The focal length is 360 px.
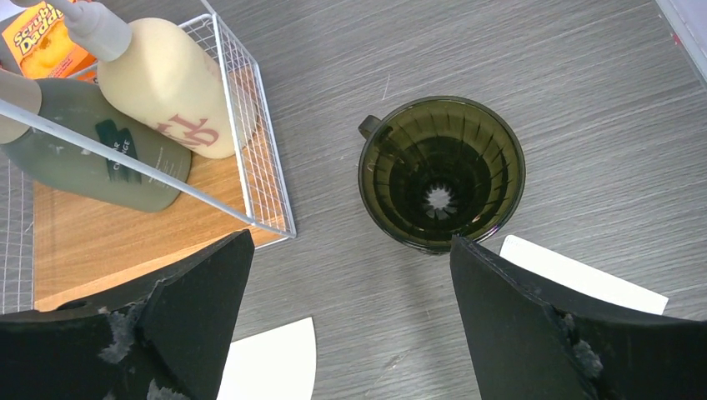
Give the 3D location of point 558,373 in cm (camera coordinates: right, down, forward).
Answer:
(4.0, 3.4, 7.1)

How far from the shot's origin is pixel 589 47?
1.020 ft

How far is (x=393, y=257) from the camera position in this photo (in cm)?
31.0

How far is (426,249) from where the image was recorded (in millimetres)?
225

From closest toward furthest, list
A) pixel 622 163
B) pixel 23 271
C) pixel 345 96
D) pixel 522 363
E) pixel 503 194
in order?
pixel 522 363, pixel 503 194, pixel 622 163, pixel 345 96, pixel 23 271

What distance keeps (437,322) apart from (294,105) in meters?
0.246

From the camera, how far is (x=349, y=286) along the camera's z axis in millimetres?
313

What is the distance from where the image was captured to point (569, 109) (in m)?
0.303

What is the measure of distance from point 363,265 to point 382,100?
157 mm

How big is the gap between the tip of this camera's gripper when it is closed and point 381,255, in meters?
0.168

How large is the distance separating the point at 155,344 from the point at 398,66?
0.328m

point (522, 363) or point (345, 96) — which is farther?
point (345, 96)

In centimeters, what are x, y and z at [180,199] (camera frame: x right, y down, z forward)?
(-17.6, -0.2, 36.1)

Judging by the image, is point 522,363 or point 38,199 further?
point 38,199

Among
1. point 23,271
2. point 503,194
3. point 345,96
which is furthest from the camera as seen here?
point 23,271

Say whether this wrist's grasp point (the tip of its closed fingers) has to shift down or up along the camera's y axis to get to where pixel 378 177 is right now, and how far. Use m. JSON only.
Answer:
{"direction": "up", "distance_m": 0.034}

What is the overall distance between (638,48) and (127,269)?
0.510m

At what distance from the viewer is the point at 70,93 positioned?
10.00 inches

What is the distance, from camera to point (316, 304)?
1.038 ft

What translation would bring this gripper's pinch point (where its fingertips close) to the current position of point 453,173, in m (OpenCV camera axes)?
(0.082, -0.039, 0.140)

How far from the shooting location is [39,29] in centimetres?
42.8

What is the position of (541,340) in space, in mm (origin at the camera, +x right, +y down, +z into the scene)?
(40, 30, 77)

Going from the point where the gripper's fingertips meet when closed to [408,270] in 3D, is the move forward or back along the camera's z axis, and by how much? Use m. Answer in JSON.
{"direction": "forward", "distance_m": 0.155}

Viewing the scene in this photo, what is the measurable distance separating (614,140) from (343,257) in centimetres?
24.4

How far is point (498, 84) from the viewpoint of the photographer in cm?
32.3

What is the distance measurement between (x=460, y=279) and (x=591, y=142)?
235mm
